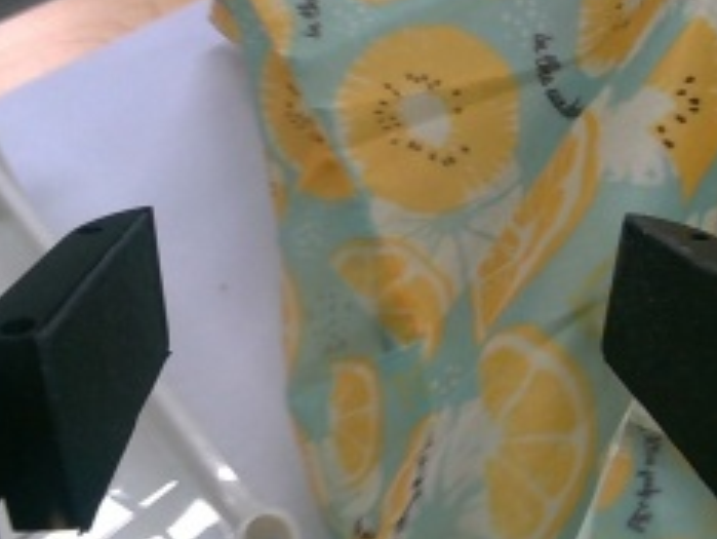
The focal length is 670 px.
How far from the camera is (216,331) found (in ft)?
0.772

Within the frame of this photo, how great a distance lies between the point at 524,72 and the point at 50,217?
0.181 m

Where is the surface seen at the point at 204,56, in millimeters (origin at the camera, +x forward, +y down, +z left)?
(298, -95, 69)

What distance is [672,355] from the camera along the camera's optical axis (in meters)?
0.092

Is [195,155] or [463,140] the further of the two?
[195,155]

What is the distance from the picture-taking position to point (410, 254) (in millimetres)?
169

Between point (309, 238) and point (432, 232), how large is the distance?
0.033 meters

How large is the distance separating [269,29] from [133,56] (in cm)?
14.4

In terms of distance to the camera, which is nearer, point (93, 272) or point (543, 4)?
point (93, 272)

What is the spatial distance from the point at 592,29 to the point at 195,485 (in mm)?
173

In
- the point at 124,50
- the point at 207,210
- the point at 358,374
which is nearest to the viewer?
the point at 358,374

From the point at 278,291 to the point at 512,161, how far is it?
107 mm

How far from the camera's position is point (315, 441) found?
6.66 inches

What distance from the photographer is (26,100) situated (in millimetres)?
277

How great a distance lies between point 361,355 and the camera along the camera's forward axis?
0.169 meters

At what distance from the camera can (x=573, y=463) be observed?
0.124 metres

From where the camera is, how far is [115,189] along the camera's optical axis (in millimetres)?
260

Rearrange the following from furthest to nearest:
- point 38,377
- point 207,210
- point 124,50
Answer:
point 124,50 > point 207,210 > point 38,377

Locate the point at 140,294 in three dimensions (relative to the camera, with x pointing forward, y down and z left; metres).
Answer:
(0.096, 0.004, 0.032)

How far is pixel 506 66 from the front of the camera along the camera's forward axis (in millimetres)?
172

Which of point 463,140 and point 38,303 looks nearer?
point 38,303

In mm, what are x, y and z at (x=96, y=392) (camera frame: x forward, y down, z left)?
(83, 15, 33)
